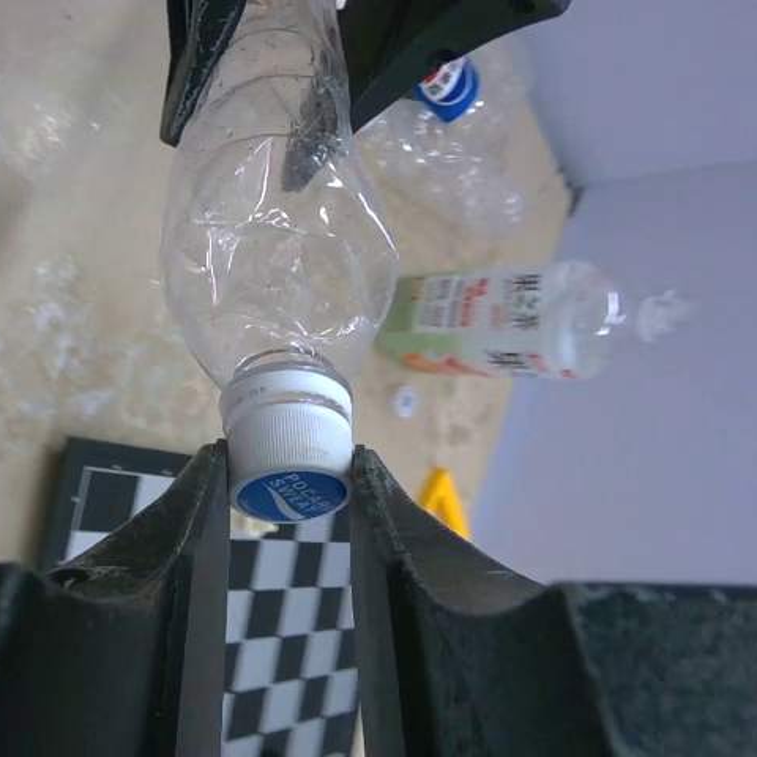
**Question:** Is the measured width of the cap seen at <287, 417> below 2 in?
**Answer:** Yes.

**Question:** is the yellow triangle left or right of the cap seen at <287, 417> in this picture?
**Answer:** right

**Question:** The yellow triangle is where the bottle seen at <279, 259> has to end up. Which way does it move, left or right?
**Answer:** right

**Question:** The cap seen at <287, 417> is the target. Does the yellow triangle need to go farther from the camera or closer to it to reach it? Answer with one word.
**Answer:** closer

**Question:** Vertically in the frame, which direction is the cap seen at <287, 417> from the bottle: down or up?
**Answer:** down

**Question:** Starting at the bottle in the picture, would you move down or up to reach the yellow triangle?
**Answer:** down

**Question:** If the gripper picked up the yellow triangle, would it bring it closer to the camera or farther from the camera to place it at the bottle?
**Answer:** closer

